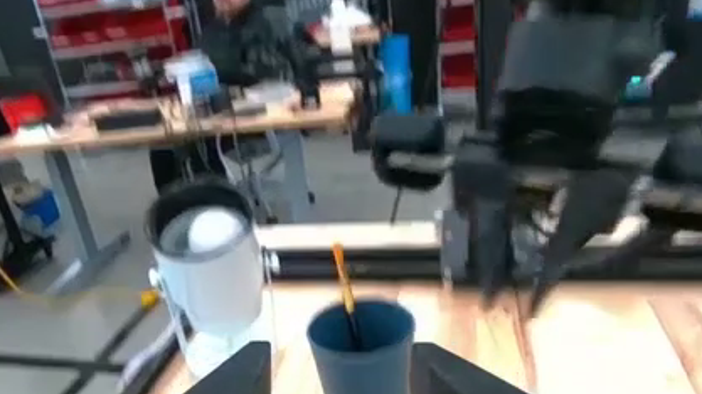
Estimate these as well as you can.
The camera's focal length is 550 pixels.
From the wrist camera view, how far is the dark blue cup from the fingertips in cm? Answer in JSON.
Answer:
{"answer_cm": 30.6}
